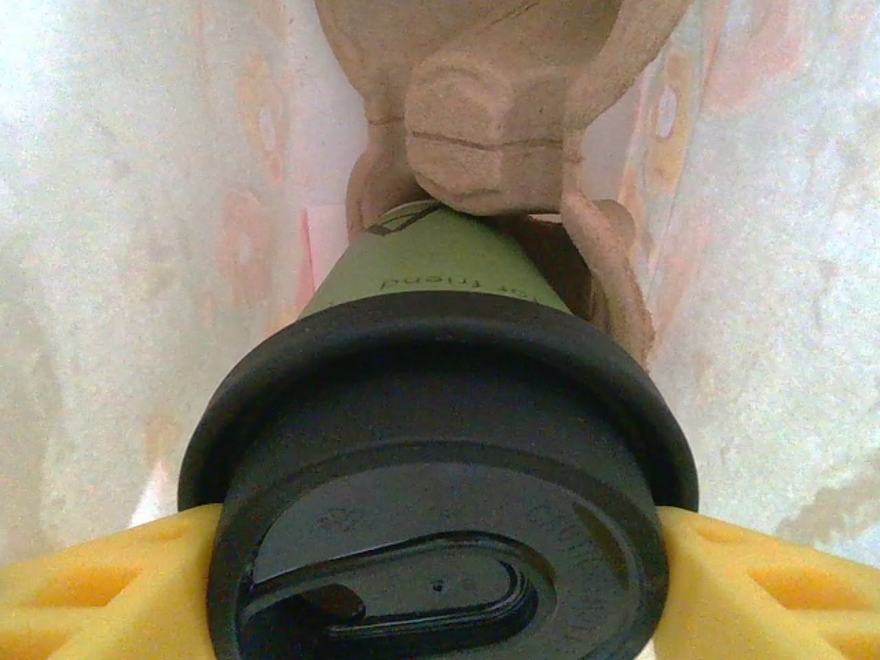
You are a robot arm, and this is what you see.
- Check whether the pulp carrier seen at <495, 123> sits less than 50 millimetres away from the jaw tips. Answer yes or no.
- no
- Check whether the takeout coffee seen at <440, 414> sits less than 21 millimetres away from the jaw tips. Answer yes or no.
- no
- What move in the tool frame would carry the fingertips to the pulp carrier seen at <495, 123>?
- right: 11 millimetres, then up: 62 millimetres, then forward: 51 millimetres
